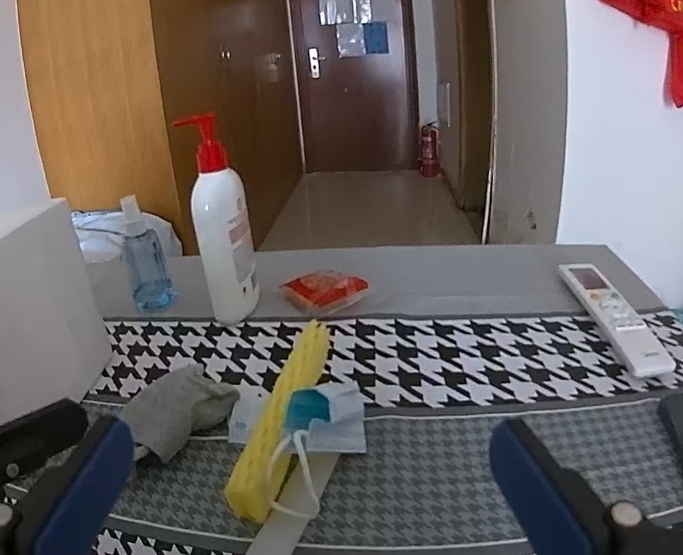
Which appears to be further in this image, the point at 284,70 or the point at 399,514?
the point at 284,70

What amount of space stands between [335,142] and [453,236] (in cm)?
176.4

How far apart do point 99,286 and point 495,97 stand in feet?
6.237

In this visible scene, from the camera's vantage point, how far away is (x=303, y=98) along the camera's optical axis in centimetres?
366.1

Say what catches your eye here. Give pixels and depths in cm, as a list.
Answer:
- white pump bottle [227, 245]: 39.2 cm
- remote [616, 317]: 35.8 cm
- orange packet [324, 289]: 43.1 cm
- yellow sponge [285, 422]: 21.5 cm
- grey cloth [181, 414]: 27.2 cm
- blue face mask [328, 418]: 21.2 cm

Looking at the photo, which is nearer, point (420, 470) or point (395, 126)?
point (420, 470)

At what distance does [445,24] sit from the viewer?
2.767 metres

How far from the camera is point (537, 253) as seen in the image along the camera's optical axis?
529mm

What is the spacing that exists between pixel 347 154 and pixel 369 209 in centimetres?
108.8

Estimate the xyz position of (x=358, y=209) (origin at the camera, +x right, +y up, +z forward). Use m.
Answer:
(0.121, 0.466, 3.023)

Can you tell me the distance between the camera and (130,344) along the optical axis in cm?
40.3

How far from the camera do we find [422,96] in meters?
3.592

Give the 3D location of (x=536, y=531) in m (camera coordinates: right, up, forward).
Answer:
(0.044, -0.054, 0.078)

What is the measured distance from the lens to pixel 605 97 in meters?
1.088

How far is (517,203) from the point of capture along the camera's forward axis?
1714 mm

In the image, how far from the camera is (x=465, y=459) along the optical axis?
0.264 m

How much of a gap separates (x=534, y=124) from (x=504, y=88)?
0.396 metres
